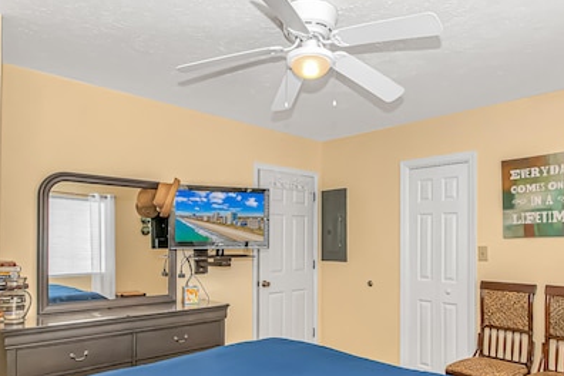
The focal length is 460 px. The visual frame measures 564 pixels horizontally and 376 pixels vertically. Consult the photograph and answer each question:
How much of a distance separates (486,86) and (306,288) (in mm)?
2705

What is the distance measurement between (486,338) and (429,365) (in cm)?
71

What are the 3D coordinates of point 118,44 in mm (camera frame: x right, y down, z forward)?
(-913, -802, 2805)

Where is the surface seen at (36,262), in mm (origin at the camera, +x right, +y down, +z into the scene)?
(-1636, 515, 3220)

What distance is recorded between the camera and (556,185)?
3.22 meters

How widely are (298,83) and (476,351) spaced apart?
8.27ft

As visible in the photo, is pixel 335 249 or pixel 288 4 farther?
pixel 335 249

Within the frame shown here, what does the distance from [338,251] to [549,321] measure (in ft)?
7.20

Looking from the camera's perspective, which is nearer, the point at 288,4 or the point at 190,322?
the point at 288,4

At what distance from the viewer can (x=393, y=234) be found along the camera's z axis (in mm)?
4297

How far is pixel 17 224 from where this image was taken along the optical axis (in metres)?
3.19

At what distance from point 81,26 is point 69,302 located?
1834mm

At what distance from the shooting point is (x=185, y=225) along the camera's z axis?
12.3 feet

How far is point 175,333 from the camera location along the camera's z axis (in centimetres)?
336

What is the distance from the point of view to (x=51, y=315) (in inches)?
125

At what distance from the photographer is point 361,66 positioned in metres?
2.20

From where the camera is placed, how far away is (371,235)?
4.50 m

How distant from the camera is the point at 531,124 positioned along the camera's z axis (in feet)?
11.2

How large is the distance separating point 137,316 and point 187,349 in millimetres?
487

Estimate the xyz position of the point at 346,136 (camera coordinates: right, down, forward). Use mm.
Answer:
(693, -534, 4826)

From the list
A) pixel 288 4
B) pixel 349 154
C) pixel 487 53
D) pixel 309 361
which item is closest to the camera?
pixel 288 4

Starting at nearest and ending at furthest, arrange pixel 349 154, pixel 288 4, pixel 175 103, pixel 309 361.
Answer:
pixel 288 4, pixel 309 361, pixel 175 103, pixel 349 154

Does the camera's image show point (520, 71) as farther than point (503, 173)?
No
